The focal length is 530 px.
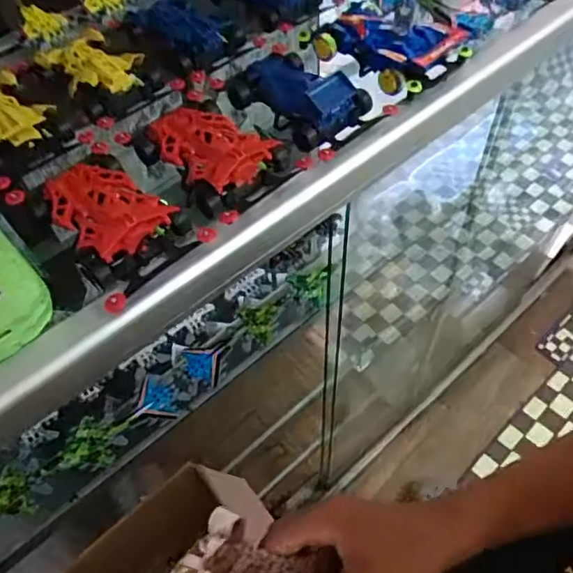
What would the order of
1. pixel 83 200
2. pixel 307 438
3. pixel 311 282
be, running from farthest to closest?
pixel 307 438 > pixel 311 282 > pixel 83 200

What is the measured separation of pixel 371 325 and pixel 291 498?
0.596 metres

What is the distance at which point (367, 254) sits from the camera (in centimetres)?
172.3

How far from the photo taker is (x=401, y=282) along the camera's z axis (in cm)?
168.2

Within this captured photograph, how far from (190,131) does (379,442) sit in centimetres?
111.6

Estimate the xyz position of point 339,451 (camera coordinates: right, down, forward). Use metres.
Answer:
(0.129, 0.399, 1.282)

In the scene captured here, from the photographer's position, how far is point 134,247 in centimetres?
35.3

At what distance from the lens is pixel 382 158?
441 mm

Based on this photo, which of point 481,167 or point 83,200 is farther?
point 481,167

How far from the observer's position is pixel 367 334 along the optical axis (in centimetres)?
160.1

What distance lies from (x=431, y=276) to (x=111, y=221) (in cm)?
147.0

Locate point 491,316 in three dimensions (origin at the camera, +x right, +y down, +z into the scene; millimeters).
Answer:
(608, 90, 1572)

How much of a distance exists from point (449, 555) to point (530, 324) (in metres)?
1.387

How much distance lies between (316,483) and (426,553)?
959 millimetres

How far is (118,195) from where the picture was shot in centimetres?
37.4

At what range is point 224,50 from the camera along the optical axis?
507mm

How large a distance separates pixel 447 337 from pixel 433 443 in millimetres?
319

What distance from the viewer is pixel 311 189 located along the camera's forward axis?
1.336 ft

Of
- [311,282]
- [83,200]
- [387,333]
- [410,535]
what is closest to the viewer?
[410,535]

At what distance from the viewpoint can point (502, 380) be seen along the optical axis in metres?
1.493

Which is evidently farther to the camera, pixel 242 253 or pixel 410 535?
pixel 242 253

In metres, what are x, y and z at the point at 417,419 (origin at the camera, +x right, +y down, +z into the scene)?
(0.354, 0.360, 1.434)

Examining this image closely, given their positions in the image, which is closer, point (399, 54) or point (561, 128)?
point (399, 54)
